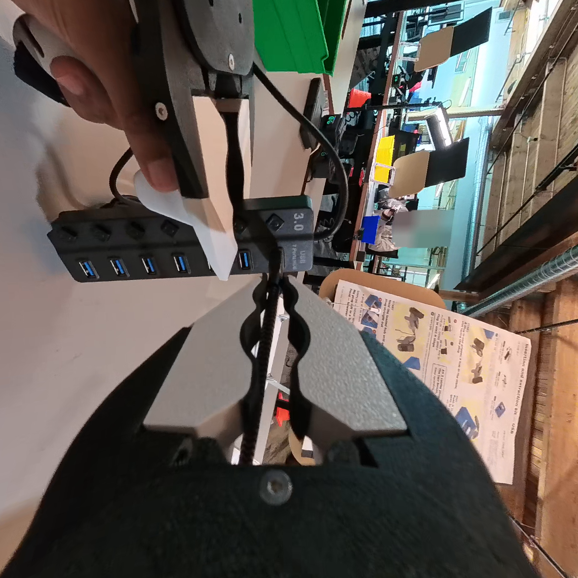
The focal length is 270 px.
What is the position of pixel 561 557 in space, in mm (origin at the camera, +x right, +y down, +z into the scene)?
(3048, 3024, 3060)

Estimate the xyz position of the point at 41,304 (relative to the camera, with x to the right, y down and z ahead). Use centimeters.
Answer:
(-17.7, 1.2, 18.3)

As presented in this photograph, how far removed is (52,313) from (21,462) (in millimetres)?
110

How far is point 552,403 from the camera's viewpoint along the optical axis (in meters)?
3.477

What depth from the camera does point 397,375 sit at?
3.06 inches

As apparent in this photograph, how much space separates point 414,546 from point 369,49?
12.886ft

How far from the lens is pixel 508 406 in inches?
21.03

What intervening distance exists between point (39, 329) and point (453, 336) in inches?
22.36

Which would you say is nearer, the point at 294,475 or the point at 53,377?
the point at 294,475

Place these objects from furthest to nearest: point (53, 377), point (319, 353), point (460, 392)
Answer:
point (460, 392), point (53, 377), point (319, 353)

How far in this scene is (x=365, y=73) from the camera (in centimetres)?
309.1

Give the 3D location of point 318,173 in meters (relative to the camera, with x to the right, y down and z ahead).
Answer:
(0.069, -0.287, 0.694)

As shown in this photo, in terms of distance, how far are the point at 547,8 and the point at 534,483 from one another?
768.3 centimetres

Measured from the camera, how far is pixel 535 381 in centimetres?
451.3

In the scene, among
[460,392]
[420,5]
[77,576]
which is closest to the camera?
[77,576]

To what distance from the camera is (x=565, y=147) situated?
192.93 inches

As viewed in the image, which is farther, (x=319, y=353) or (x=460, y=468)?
(x=319, y=353)

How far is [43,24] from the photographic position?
0.376ft

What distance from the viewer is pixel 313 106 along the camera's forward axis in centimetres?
58.8

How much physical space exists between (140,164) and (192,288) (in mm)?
216

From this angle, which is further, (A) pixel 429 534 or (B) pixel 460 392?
(B) pixel 460 392

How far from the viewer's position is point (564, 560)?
3.047m

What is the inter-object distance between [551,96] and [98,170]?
7950 millimetres
